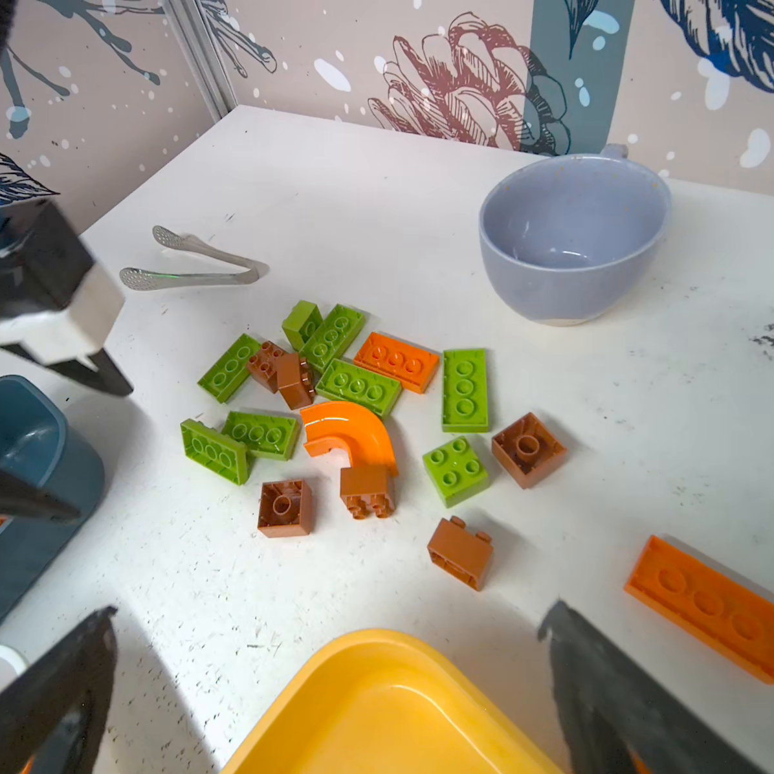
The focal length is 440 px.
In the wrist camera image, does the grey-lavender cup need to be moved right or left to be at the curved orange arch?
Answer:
left
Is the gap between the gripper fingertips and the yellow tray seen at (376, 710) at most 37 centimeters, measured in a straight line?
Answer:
yep
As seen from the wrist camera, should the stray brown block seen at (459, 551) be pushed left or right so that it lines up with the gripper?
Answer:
left
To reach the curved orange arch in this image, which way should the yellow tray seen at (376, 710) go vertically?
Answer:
up
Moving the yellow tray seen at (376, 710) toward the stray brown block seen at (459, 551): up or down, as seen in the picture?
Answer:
up
